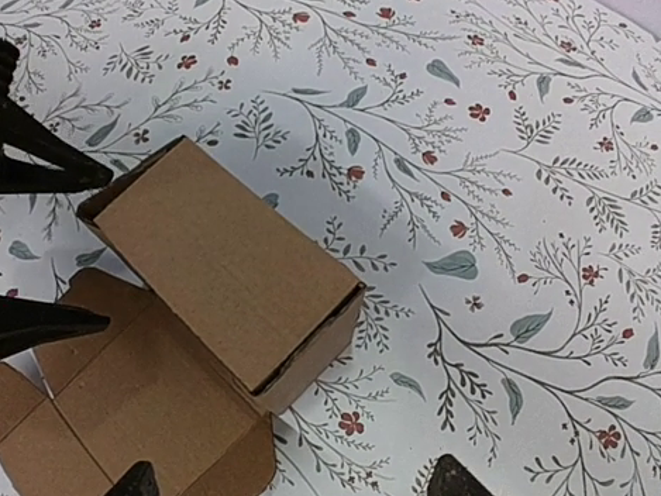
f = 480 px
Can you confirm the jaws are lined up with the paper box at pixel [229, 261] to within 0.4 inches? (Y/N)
N

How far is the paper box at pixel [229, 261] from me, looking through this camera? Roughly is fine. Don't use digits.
Seven inches

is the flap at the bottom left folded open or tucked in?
folded open

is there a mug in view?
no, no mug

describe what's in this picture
A brown cardboard box with a flap spread open lies on a white surface with a red flower and grey-green leaf pattern, with black gripper fingers at the left edge.

